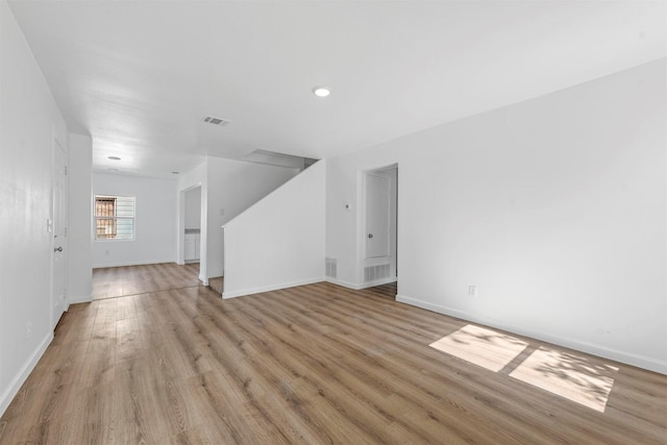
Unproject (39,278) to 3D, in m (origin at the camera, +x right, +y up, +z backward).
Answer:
(-2.63, -0.50, -2.52)

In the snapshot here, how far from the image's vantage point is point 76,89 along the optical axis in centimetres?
278

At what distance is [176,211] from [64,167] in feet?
15.2

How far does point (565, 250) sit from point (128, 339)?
179 inches

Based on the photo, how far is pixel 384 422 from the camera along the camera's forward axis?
1728 mm

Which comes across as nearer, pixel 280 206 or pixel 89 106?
pixel 89 106

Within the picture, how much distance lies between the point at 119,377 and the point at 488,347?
3255 mm

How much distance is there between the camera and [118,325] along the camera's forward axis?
3367 millimetres

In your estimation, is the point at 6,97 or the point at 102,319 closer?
the point at 6,97

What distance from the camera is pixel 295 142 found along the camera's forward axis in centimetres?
460

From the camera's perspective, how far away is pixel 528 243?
9.91 ft

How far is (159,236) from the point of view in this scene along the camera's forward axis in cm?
830

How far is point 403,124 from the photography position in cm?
383

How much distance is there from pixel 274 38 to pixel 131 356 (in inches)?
117

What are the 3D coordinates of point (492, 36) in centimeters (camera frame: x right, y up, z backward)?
(114, 133, -202)

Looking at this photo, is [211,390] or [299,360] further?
[299,360]

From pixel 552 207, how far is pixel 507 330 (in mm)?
1432

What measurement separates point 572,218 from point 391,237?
3.16m

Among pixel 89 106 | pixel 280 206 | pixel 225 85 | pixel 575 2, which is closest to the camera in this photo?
pixel 575 2

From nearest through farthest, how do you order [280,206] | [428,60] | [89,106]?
[428,60] → [89,106] → [280,206]

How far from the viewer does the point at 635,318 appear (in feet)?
7.91

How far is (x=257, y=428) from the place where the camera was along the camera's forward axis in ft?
5.50

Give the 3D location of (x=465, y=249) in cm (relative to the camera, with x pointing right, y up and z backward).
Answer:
(167, -34, -358)
